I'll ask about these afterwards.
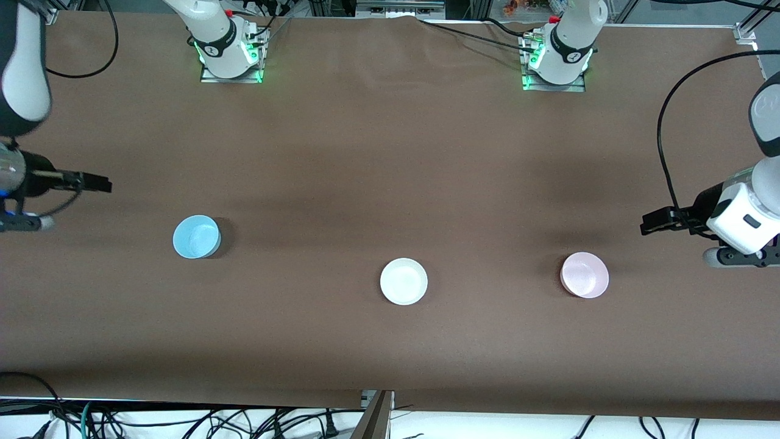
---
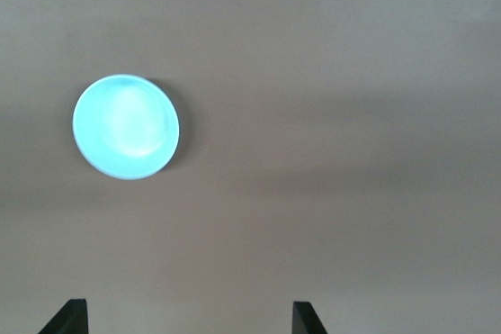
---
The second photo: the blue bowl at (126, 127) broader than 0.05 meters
yes
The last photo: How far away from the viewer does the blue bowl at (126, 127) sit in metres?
~0.435 meters
